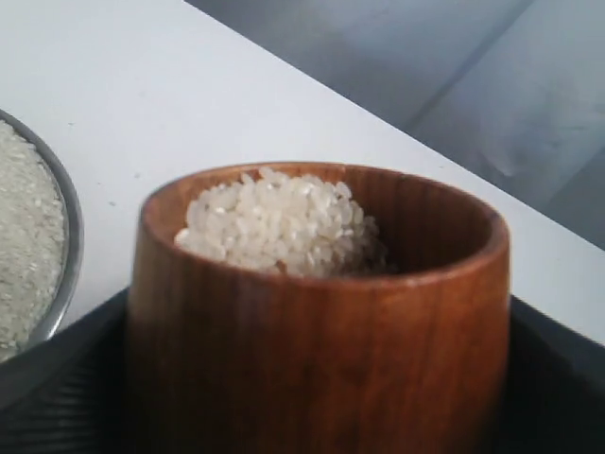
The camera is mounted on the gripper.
### In terms of distance to the camera, which is greater: the point at (x=473, y=186) or the point at (x=199, y=375)?
point at (x=473, y=186)

### Is a wooden cup in the frame? True or false?
true

### What's the camera's distance to the point at (x=95, y=410)? (in cm) Roughly is fine. Digits only.
8

